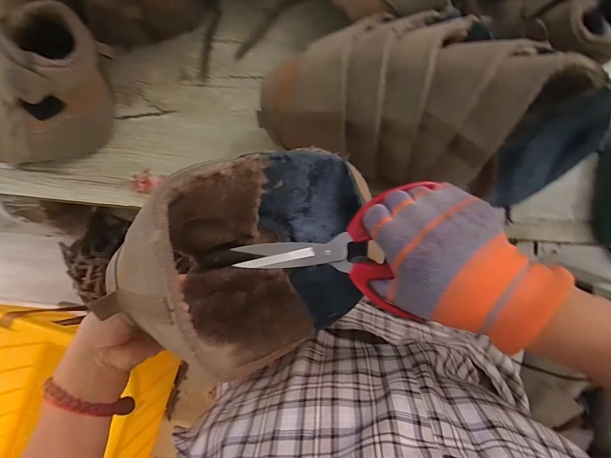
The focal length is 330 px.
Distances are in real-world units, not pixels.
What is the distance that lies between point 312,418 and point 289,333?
0.261 ft

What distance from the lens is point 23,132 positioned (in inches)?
16.94

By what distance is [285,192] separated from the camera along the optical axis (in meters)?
0.29

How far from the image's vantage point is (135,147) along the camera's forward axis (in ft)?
1.56

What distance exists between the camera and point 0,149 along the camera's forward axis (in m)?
0.45

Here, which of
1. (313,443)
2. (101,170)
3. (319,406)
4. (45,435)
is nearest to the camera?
(313,443)

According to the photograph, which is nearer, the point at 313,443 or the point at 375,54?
the point at 313,443

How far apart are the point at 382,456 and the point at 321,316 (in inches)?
5.50

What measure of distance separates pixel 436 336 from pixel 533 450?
0.591 feet

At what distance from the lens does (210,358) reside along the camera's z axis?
0.807 ft

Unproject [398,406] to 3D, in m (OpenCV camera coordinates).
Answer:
(0.063, 0.121, 0.222)

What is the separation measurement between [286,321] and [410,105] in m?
0.24

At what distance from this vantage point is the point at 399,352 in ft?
1.02

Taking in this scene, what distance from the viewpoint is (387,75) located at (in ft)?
1.09

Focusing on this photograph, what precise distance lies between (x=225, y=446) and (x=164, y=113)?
44.3 cm

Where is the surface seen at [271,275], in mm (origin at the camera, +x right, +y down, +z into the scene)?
(-32, 45, 311)

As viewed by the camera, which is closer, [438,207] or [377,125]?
[438,207]

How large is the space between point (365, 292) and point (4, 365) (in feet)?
3.36

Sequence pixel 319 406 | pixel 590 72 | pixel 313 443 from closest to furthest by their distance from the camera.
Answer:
pixel 313 443 → pixel 319 406 → pixel 590 72

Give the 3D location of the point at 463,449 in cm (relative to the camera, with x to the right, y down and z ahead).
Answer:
(9.9, 13.9, 20.4)

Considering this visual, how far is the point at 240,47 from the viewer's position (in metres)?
0.51

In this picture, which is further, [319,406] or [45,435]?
[45,435]

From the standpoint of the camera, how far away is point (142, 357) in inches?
12.24
